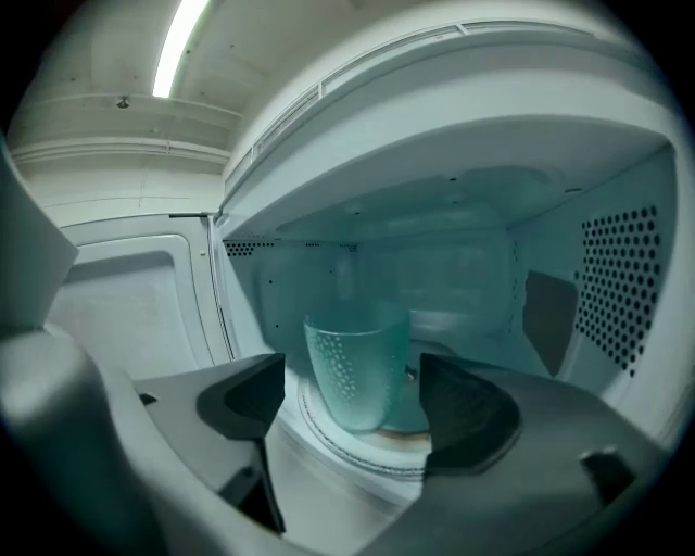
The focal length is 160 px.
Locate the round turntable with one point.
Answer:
(348, 451)

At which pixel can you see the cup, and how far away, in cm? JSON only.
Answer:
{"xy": [357, 370], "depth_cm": 8.5}

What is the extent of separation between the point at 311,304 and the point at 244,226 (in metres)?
0.177

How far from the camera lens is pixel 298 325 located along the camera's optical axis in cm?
23.9

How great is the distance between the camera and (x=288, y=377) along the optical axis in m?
0.186

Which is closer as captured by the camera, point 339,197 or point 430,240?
point 339,197

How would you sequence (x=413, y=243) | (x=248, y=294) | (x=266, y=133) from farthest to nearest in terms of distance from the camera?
(x=266, y=133), (x=413, y=243), (x=248, y=294)

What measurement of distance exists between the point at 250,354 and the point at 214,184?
10.742 ft

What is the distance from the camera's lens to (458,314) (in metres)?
0.243

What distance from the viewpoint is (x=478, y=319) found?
0.221 metres

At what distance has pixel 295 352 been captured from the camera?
0.224m

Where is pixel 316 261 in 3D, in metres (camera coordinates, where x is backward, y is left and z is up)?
(-0.273, 0.052, 0.025)

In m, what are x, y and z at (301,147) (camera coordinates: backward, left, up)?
(-0.058, 0.020, 0.055)

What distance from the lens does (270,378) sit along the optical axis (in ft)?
0.222

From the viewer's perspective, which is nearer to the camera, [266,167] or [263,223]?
[266,167]

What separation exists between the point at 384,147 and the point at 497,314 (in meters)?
0.289

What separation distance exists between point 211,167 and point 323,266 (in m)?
3.404

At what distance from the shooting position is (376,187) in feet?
0.218

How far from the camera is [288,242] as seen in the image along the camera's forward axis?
0.715ft
